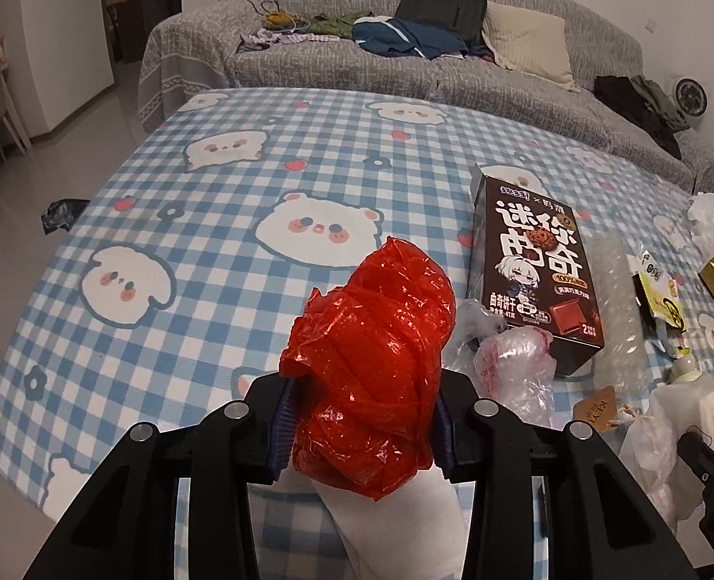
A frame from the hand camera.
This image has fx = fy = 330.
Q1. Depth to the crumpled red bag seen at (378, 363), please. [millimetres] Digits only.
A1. 80

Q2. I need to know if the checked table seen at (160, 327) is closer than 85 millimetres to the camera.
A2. no

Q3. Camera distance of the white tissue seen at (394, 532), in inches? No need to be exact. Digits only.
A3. 5

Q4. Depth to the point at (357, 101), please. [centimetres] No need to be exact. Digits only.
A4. 43

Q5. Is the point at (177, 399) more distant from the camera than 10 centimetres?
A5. yes

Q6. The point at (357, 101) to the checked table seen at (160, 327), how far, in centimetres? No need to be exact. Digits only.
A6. 41

